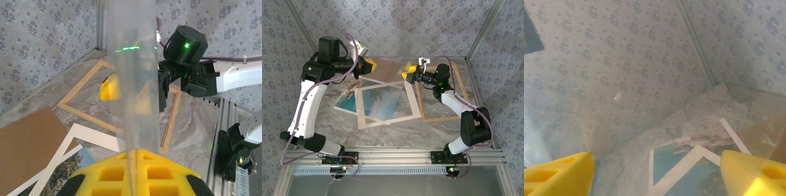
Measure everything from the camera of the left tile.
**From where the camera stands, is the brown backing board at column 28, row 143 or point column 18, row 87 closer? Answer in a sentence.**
Weighing the brown backing board at column 28, row 143 against point column 18, row 87 for camera distance, the nearer is the brown backing board at column 28, row 143.

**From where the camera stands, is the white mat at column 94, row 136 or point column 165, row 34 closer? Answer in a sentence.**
Weighing the white mat at column 94, row 136 against point column 165, row 34 for camera distance, the nearer is the white mat at column 94, row 136.

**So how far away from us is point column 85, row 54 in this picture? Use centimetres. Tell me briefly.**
Point column 85, row 54 is at a depth of 87.8 cm.

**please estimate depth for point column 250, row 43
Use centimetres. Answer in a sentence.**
Point column 250, row 43 has a depth from the camera of 61.5 cm.

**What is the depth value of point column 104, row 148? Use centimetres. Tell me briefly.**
The depth of point column 104, row 148 is 54.0 cm.

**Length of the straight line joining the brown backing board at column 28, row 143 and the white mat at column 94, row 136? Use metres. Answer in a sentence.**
The direct distance between the brown backing board at column 28, row 143 and the white mat at column 94, row 136 works out to 0.204 m.

